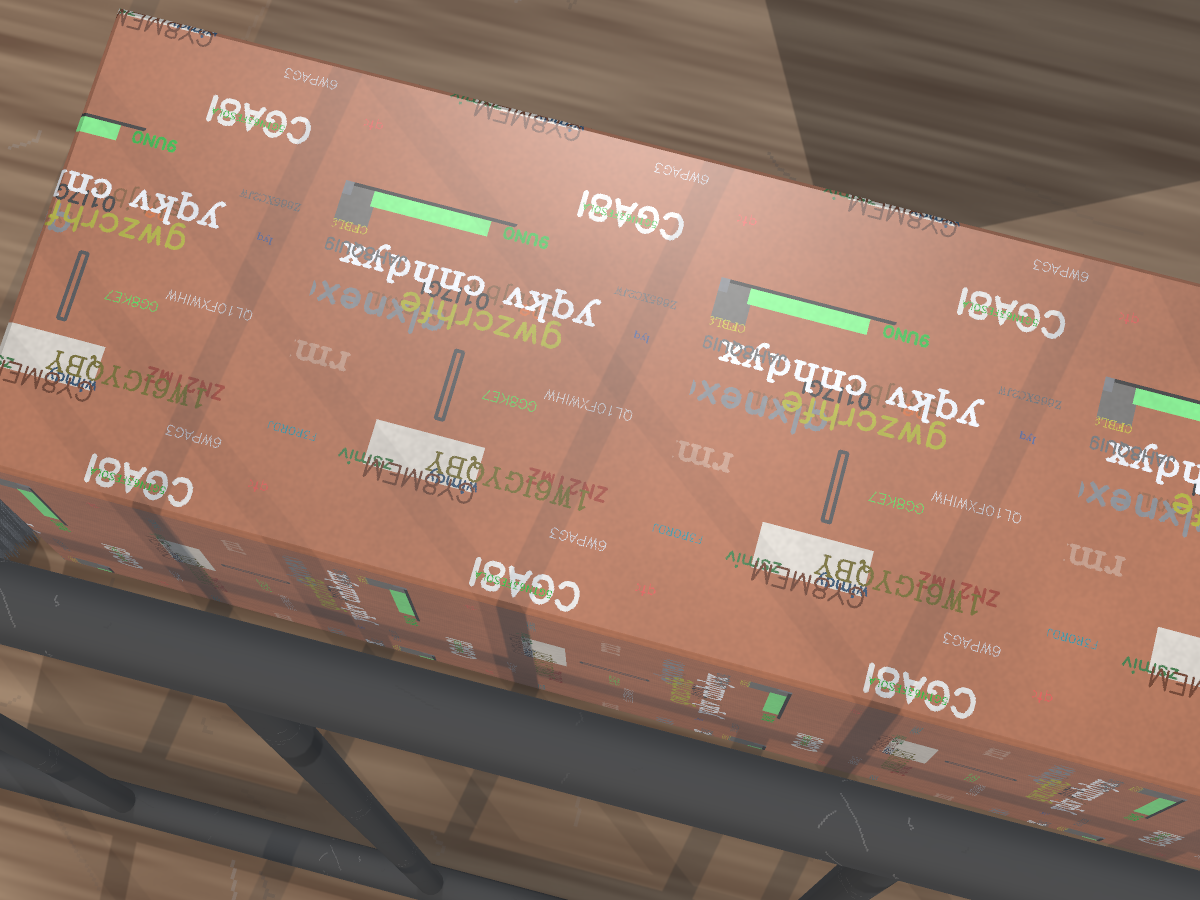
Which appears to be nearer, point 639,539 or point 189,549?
point 639,539

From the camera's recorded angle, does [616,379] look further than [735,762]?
Yes

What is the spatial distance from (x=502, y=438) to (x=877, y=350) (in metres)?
0.05

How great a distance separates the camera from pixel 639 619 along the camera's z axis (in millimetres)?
322

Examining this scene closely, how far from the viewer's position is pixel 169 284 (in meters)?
0.34

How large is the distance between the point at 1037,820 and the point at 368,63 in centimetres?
17.1

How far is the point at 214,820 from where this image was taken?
1.232ft

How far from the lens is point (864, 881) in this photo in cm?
18.4

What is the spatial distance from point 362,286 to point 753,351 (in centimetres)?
5.5

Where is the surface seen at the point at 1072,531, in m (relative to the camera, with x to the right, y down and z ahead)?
(0.064, 0.011, 0.325)

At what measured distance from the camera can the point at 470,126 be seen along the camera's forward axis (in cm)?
34.0

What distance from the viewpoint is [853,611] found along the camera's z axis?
0.32 metres

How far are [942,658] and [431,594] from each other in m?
0.07

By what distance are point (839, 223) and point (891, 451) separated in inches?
1.33

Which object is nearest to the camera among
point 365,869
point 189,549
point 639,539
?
point 639,539

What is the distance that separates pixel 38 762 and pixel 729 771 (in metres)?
0.17

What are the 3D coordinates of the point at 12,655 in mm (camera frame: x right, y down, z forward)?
(-96, 34, 389)

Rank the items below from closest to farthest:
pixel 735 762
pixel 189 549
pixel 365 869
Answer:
pixel 735 762
pixel 189 549
pixel 365 869

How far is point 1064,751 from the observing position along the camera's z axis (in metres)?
0.32

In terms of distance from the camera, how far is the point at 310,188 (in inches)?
13.31

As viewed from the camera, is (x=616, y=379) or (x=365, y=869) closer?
(x=616, y=379)

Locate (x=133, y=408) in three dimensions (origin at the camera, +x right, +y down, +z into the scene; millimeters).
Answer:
(-65, -6, 330)

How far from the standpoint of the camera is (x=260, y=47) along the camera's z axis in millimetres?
344
